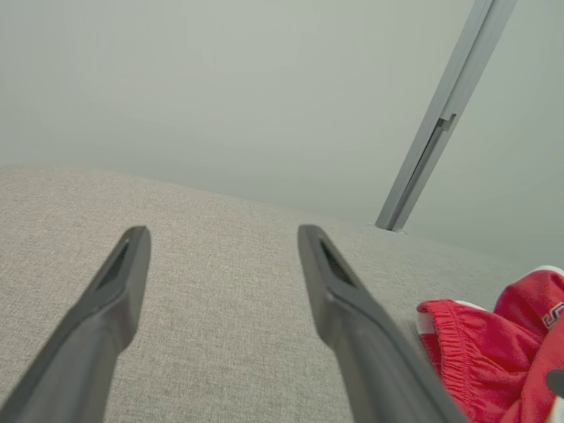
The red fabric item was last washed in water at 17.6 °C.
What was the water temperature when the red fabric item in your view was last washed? 17.6 °C
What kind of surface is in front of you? A grey, finely speckled flat surface
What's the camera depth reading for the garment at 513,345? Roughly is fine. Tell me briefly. I'd estimate 27 cm.
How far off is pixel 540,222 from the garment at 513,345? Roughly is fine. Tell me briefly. Looks like 74 cm.
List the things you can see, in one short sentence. I can see two gripper fingers, a red piece of clothing with white trim, a grey speckled surface, and a pale wall with a metal strip.
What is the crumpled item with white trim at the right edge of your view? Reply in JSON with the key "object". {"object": "red garment"}
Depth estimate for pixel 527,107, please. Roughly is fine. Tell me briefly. Roughly 77 cm.
